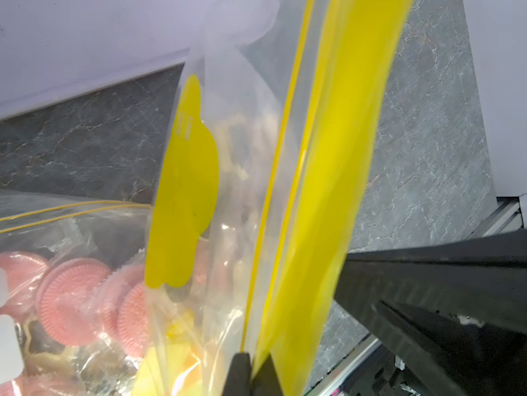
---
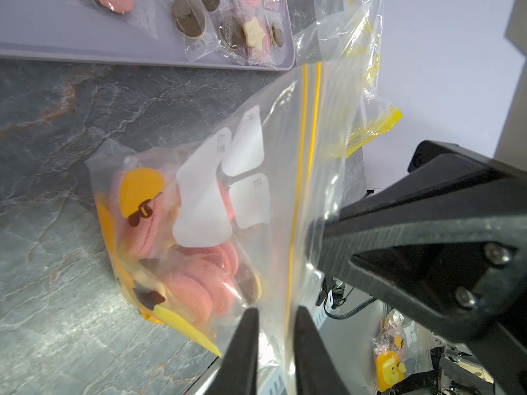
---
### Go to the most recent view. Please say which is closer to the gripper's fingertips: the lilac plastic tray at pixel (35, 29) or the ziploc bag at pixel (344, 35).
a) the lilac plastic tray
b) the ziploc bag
a

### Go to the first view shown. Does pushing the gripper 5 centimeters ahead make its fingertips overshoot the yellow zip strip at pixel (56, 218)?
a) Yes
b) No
b

